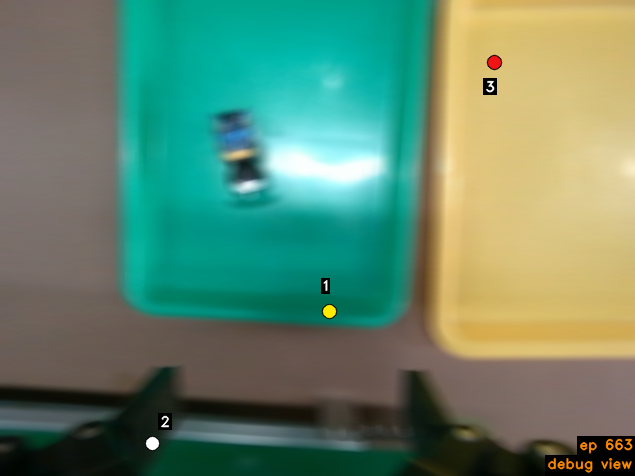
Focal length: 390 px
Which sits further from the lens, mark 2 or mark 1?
Mark 1
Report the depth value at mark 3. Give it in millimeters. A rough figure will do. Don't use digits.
Three hundred thirty-eight millimetres
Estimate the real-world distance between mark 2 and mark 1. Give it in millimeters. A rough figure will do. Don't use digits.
Two hundred thirty-two millimetres
